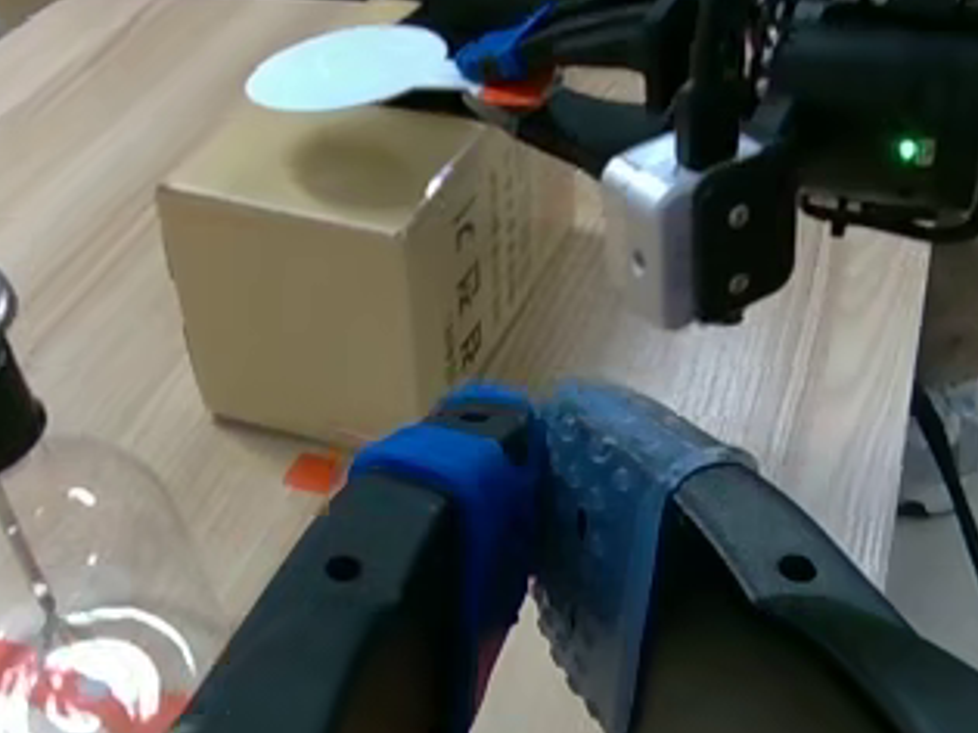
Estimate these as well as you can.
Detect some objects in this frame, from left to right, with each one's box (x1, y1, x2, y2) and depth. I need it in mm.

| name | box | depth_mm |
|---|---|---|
| brown cardboard box | [158, 109, 571, 444] | 415 |
| white paper disc | [245, 25, 469, 112] | 398 |

